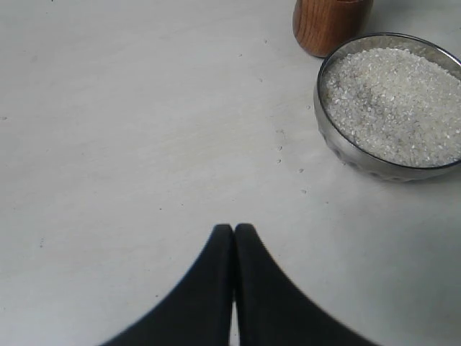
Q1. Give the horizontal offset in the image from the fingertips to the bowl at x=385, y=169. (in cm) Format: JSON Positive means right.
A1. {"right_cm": 11.8}

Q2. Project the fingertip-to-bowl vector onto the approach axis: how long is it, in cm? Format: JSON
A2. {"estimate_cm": 15.2}

